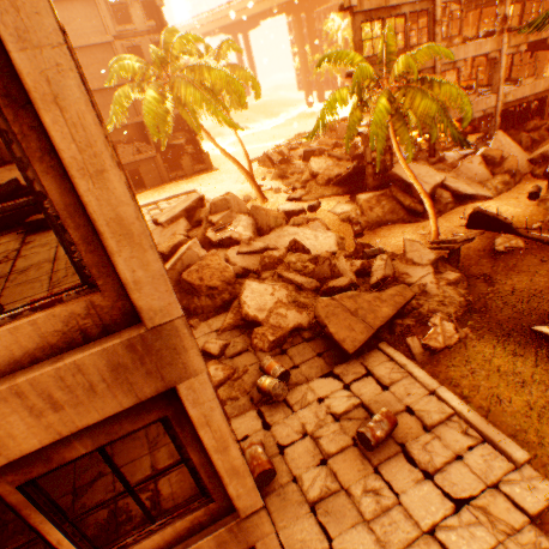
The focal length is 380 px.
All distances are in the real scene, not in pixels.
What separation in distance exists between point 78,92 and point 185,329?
1.87m

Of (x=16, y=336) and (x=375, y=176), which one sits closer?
(x=16, y=336)

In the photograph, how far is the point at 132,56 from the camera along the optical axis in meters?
23.9

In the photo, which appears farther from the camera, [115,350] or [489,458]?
[489,458]

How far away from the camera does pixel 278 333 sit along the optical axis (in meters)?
12.9

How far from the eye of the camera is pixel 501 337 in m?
11.6

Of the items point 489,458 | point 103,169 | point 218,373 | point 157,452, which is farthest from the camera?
point 218,373

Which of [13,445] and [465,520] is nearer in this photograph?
[13,445]

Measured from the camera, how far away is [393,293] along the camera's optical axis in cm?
1294

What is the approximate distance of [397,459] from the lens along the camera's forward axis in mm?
8362

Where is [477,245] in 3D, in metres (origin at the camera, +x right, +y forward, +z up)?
(9.12, 16.59, 1.28)

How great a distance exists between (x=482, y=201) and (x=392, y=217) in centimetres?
473

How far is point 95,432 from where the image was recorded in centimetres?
360

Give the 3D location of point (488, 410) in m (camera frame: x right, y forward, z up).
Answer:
(5.28, 8.88, -3.37)

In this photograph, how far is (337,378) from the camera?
1099cm

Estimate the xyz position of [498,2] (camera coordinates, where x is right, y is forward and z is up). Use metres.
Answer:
(12.58, 21.40, 15.13)

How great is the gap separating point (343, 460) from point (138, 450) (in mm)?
4802

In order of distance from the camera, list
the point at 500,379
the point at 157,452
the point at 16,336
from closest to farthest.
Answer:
the point at 16,336, the point at 157,452, the point at 500,379

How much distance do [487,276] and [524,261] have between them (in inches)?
62.0

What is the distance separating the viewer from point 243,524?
4739 mm

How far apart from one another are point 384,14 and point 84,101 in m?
21.0

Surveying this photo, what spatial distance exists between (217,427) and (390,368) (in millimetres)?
7921

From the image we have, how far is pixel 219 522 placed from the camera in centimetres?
469
